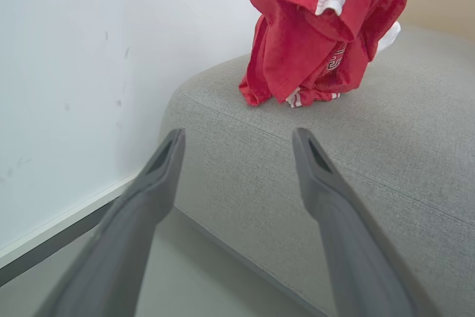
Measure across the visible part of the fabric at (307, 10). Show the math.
True span ≈ 16.3 cm
Endpoints: (253, 4), (395, 20)
Span in pixels = √((395 - 253)² + (20 - 4)²) = 143 px
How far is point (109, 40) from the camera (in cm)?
47.2
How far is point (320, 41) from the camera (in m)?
0.34
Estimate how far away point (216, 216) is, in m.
0.44
